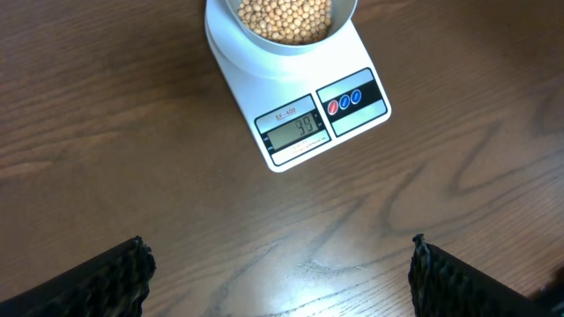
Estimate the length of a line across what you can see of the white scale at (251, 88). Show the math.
Real span ≈ 15.2 cm
Opposite edges: (231, 92), (357, 32)
Apparent span = √((357 − 231)² + (92 − 32)²) = 140 px
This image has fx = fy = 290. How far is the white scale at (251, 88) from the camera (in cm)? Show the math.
Distance from the camera = focal length × real span / apparent span = 290 × 15.2 / 140 = 31.5 cm
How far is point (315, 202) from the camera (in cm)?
31.8
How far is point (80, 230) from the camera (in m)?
0.289
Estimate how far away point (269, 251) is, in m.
0.309
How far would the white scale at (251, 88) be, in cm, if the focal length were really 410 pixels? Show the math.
Distance from the camera = focal length × real span / apparent span = 410 × 15.2 / 140 = 44.5 cm
